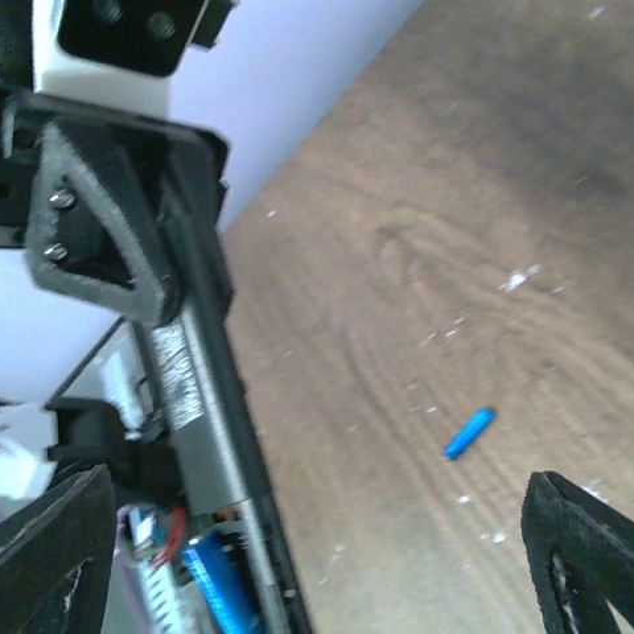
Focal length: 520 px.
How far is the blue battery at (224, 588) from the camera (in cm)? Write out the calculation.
Actual span ~ 1.1 cm
Edges: (205, 599), (239, 581)
Span in pixels = sqrt((239 - 205)**2 + (599 - 581)**2) = 38 px
Distance = focal length * actual span / span in pixels = 520 * 1.1 / 38 = 15.1 cm
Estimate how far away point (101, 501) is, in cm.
8.9
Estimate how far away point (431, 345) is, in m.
0.413
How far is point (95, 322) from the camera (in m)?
0.751
